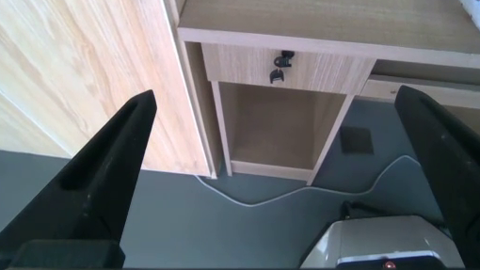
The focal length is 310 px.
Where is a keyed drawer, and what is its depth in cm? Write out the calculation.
Location: (322, 72)
Endpoints: (205, 62), (367, 76)
Size in pixels = √((367 − 205)² + (76 − 62)²) = 163 px
Actual size ≈ 28.5 cm
Distance = focal length × actual size / size in pixels = 310 × 28.5 / 163 = 54.2 cm
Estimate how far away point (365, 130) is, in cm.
118.0
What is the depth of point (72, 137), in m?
0.859
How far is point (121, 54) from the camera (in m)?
0.545
